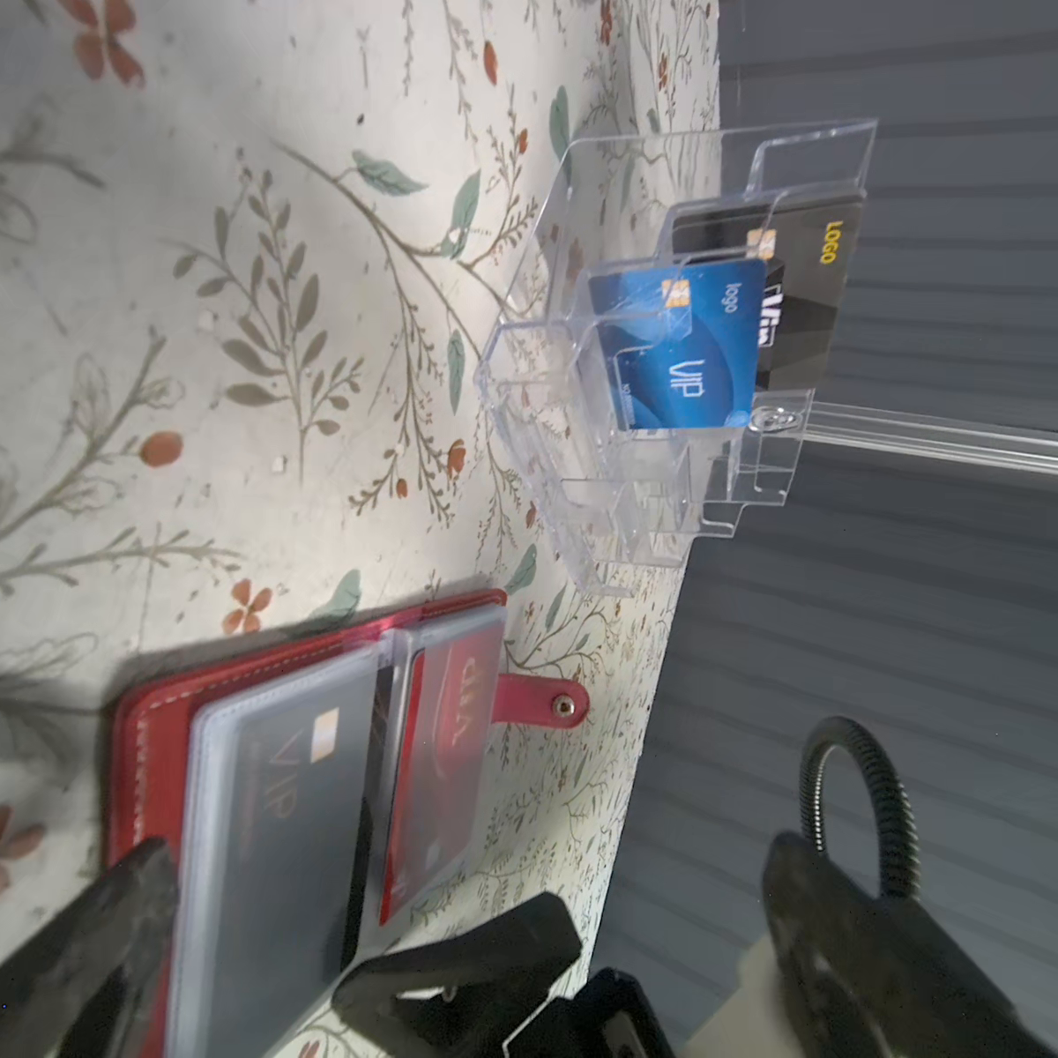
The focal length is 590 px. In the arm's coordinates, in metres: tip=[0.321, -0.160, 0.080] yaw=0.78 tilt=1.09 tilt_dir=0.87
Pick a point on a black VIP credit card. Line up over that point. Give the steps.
Black VIP credit card: at (292, 804)
Where the gripper would land: (240, 754)
Error right in the image ≈ 0.011 m
Error up in the image ≈ -0.022 m
Image right, in the arm's axes = (cos(yaw), sin(yaw)) = (cos(0.78), sin(0.78)) = (0.711, 0.703)
Image up, in the arm's axes = (-sin(yaw), cos(yaw)) = (-0.703, 0.711)
Move = error right · image right + error up · image up = 0.011 · (0.711, 0.703) + (-0.022) · (-0.703, 0.711) = (0.023, -0.008) m
Goal = tip + move = (0.321, -0.160) + (0.023, -0.008) = (0.344, -0.168) m
Distance to move = √(0.023² + (-0.008)²) = 0.024 m
Lined up before moving (within 0.02 m)? 0.024 ≥ 0.02, so no
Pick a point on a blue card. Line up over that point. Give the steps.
Blue card: at (684, 350)
Where the gripper would land: (240, 754)
Error right in the image ≈ 0.172 m
Error up in the image ≈ 0.057 m
Image right, in the arm's axes = (cos(yaw), sin(yaw)) = (cos(0.78), sin(0.78)) = (0.711, 0.703)
Image up, in the arm's axes = (-sin(yaw), cos(yaw)) = (-0.703, 0.711)
Move = error right · image right + error up · image up = 0.172 · (0.711, 0.703) + 0.057 · (-0.703, 0.711) = (0.082, 0.161) m
Goal = tip + move = (0.321, -0.160) + (0.082, 0.161) = (0.403, 0.001) m
Distance to move = √(0.082² + 0.161²) = 0.181 m
Lined up before moving (within 0.02 m)? 0.181 ≥ 0.02, so no
